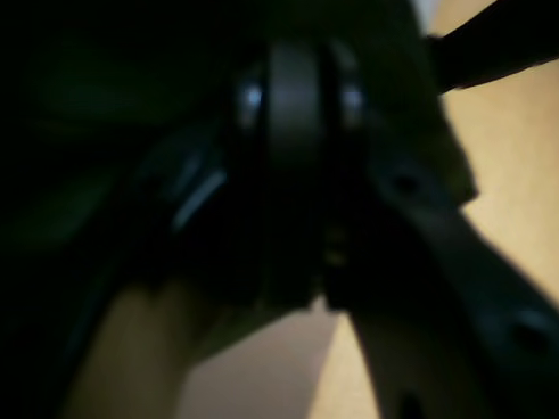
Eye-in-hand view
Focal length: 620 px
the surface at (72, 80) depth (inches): 5.8
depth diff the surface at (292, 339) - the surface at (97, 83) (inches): 1.7
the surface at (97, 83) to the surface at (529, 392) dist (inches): 4.8
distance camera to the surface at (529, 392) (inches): 2.2
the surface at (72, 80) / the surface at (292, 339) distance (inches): 3.9
